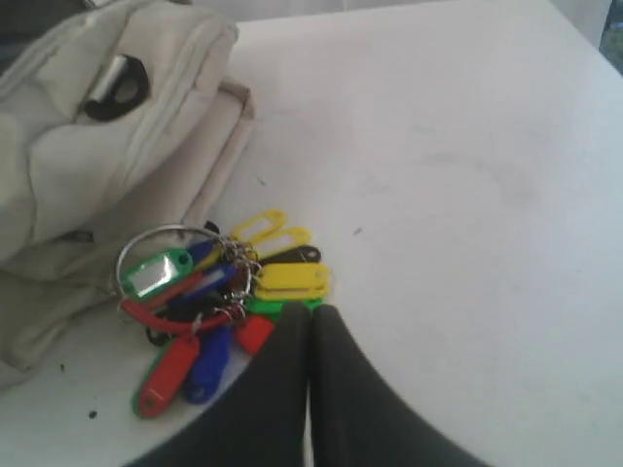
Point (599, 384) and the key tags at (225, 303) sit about eight inches from each other.
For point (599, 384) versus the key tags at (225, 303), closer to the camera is point (599, 384).
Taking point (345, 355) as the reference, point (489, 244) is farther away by nine inches.
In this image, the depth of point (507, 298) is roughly twelve inches.
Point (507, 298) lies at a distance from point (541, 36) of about fifteen inches.
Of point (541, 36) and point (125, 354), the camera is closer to point (125, 354).
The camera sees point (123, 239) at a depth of thirteen inches.
